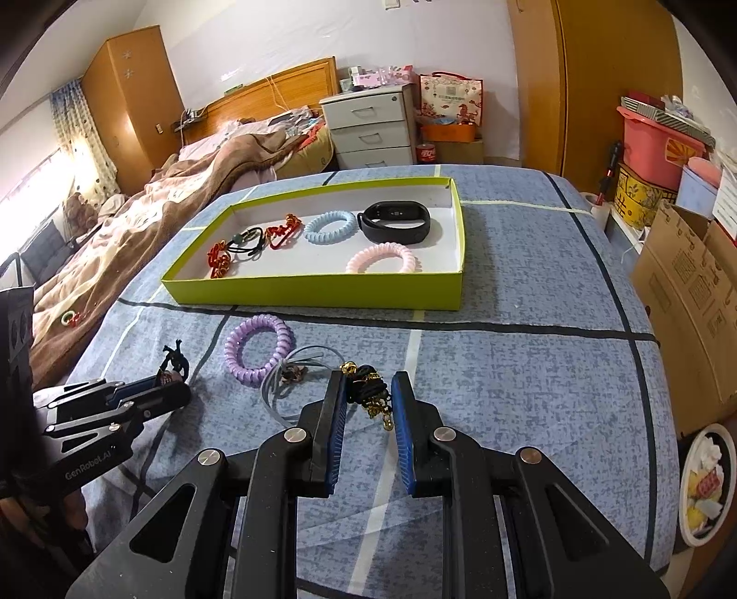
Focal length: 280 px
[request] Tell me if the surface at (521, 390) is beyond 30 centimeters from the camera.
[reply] no
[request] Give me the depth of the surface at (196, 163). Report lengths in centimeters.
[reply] 123.1 centimeters
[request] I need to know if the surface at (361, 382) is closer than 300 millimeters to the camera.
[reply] yes
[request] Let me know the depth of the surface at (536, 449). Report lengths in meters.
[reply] 0.065 meters
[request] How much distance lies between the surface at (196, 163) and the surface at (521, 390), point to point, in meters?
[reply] 1.743 meters
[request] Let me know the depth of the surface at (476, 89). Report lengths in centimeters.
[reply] 105.9 centimeters
